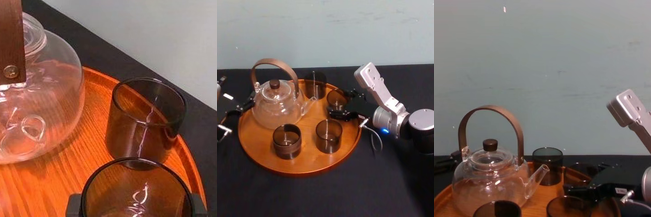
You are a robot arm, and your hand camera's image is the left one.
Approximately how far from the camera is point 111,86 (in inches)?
13.17

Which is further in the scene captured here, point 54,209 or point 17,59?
point 54,209

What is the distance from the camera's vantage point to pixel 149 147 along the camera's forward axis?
232mm

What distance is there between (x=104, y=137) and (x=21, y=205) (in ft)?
0.32

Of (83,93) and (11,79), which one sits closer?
(11,79)

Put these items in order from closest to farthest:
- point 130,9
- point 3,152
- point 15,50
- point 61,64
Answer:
point 15,50
point 3,152
point 61,64
point 130,9

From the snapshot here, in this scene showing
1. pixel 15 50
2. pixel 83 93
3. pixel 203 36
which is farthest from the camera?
pixel 203 36

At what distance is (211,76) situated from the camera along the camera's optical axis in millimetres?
338

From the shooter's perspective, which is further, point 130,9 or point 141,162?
point 130,9

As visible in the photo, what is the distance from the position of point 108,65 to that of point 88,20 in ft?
0.42

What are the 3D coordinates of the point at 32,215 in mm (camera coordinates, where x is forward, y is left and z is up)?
(205, 57, -80)

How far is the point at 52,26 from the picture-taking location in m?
0.47

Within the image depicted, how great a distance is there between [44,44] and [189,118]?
0.609 feet

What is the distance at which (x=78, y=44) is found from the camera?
0.43 meters

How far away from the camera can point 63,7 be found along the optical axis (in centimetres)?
51.7

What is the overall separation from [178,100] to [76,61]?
98 mm

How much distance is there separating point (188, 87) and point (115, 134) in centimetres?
17.1

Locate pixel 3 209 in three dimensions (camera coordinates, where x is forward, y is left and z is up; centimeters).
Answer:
(20.6, 7.9, -7.5)

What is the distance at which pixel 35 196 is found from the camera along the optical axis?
217 mm

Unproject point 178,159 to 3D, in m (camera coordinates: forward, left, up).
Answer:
(0.261, -0.068, -0.049)

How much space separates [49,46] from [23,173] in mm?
110

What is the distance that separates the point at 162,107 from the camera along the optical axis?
26.0 centimetres

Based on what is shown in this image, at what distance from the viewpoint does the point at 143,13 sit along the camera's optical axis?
384 millimetres
